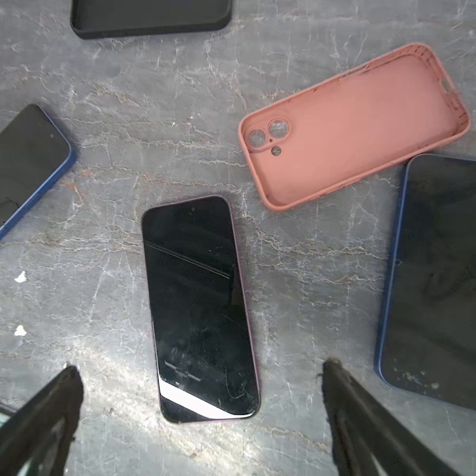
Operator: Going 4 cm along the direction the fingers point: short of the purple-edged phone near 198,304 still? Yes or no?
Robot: Yes
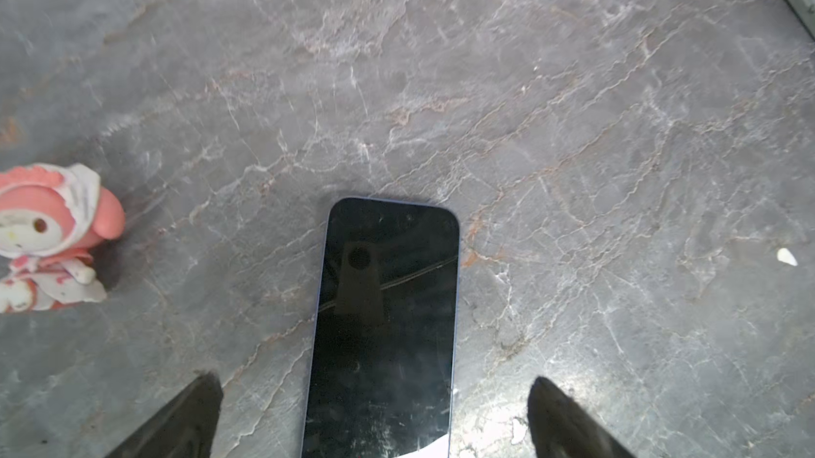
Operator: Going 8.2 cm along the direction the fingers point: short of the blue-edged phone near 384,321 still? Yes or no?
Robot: No
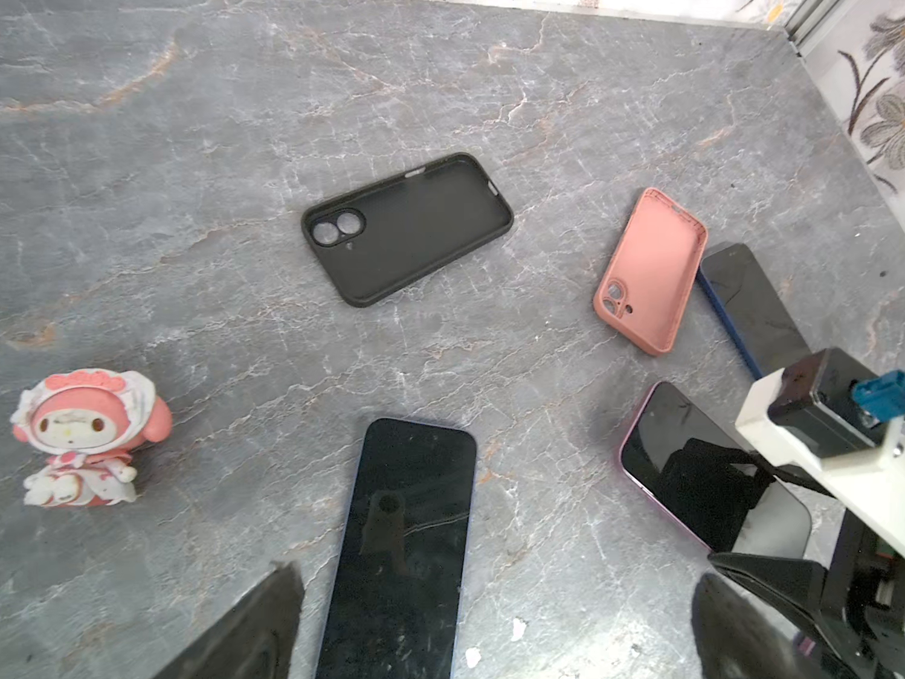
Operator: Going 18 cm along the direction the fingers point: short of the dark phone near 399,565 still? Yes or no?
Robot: No
